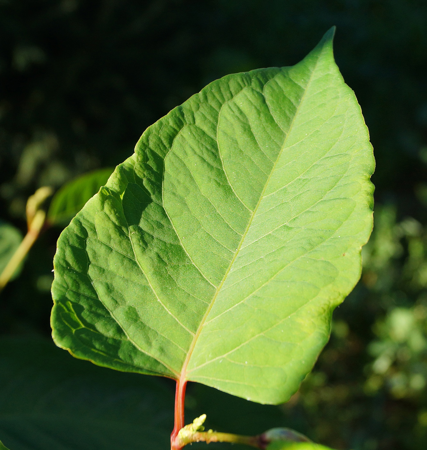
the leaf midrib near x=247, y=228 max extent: 11.9 cm.
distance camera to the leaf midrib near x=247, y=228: 22.2 cm.
